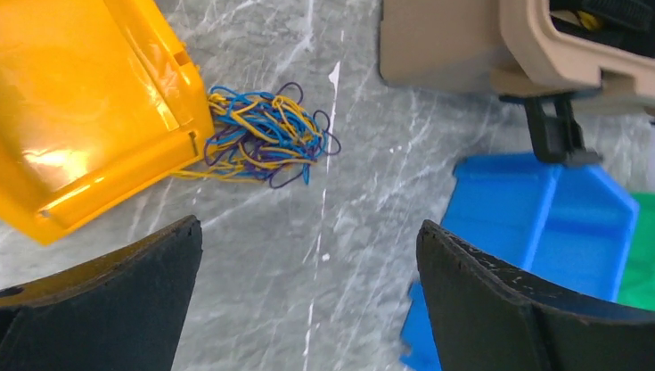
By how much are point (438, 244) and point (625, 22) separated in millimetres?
500

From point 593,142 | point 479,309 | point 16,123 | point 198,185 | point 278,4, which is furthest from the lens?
point 593,142

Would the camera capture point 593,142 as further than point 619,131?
No

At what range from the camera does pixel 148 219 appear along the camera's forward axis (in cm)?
27.6

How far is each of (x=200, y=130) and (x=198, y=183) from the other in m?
0.063

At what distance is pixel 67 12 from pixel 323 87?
7.63 inches

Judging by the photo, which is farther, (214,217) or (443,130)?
(443,130)

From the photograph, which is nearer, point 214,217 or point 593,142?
point 214,217

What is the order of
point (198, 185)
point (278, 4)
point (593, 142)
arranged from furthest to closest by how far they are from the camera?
point (593, 142), point (278, 4), point (198, 185)

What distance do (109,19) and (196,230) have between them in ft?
0.651

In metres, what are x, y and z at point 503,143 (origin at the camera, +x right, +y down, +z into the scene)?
(0.210, -0.050, 0.458)

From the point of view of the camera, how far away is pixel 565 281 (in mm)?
409

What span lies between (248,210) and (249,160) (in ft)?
0.160

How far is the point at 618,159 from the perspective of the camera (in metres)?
0.589

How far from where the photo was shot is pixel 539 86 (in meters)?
0.267

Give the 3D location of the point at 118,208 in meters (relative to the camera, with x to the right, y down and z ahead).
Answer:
(-0.146, 0.016, 0.267)

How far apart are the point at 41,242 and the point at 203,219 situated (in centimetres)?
10.4

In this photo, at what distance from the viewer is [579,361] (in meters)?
0.056

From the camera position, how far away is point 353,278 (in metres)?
0.362

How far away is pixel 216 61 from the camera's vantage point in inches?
11.64

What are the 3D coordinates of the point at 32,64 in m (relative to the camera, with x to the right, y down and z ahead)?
(-0.186, -0.076, 0.238)

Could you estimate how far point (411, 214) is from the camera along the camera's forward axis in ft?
1.288

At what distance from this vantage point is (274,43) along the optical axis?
12.50 inches
